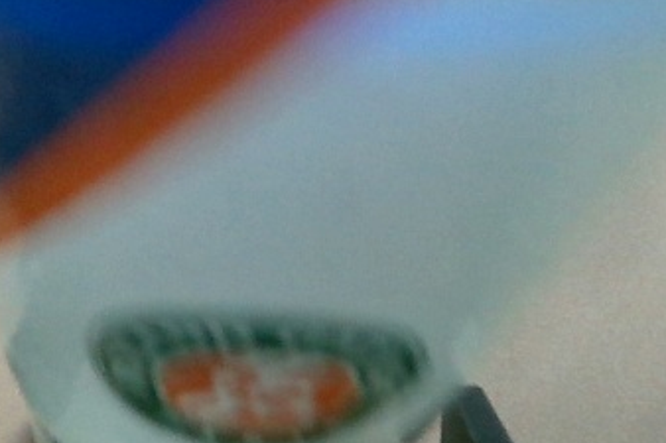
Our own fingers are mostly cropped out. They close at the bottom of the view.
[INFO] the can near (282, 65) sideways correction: right: 0.5 in
